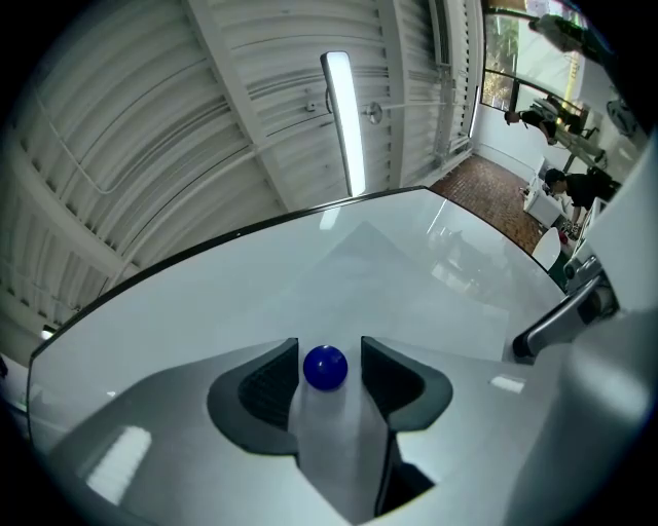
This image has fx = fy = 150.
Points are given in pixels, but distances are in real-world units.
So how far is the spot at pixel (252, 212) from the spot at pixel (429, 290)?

Around 1.496 m, point to point.

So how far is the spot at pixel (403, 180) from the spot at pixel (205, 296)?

Around 2.838 m, point to point.

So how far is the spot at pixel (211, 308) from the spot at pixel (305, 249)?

Around 0.105 m, point to point.

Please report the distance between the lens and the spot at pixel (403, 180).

Depth: 2.215 m.

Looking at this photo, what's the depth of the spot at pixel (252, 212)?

Somewhere near 1.306 m.

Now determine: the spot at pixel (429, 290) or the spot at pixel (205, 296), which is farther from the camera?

The spot at pixel (429, 290).

